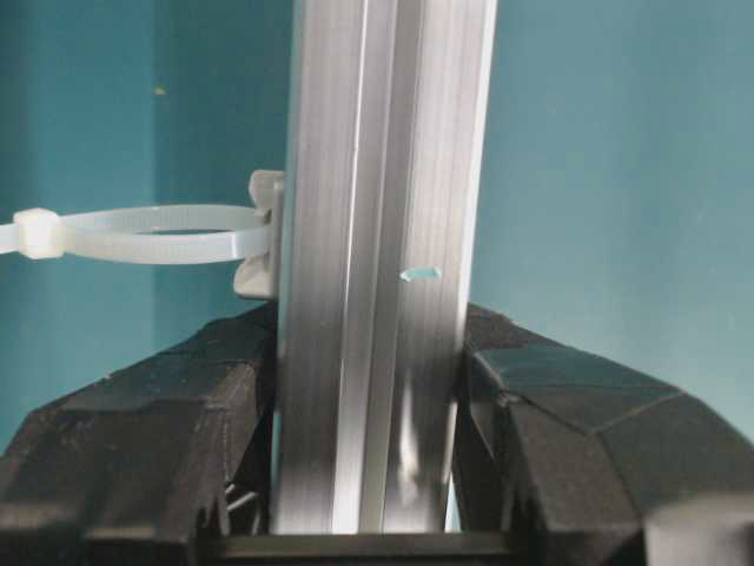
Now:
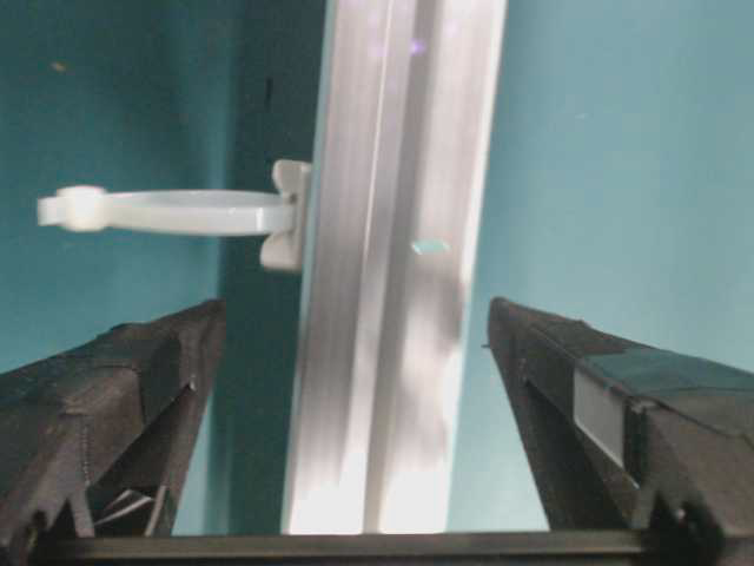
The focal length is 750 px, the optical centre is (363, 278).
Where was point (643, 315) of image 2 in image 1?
[619, 239]
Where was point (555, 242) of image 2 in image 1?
[547, 181]
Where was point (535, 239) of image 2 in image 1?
[531, 180]
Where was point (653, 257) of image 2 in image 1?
[627, 192]
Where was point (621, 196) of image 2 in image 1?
[601, 143]
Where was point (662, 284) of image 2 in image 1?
[634, 214]
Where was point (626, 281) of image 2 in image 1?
[604, 211]
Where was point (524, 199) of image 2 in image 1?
[522, 147]
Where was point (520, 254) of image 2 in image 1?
[518, 191]
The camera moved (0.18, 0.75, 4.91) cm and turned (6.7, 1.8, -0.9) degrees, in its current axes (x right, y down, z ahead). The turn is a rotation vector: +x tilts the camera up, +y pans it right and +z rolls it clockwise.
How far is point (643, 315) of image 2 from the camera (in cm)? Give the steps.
Match in image 1: (619, 239)
Lens distortion: small
Without the rotation = (619, 239) rotated by (-6.7, -1.8, 0.9) degrees = (593, 331)
Shift in x = 593 - 643 = -50 px
Pixels from centre = 593 - 363 = 230 px
Depth = (focal length * move right - pixels from centre * move ahead) / shift = (750 * 0.18 - 230 * 4.91) / (-50) = (135 - 1129.3) / (-50) = -994.3 / (-50) = 19.9 cm
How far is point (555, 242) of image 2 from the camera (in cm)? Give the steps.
Match in image 1: (547, 181)
Lens distortion: small
Without the rotation = (547, 181) rotated by (-6.7, -1.8, 0.9) degrees = (522, 272)
Shift in x = 522 - 555 = -33 px
Pixels from centre = 522 - 363 = 159 px
Depth = (focal length * move right - pixels from centre * move ahead) / shift = (750 * 0.18 - 159 * 4.91) / (-33) = (135 - 780.69) / (-33) = -645.69 / (-33) = 19.6 cm
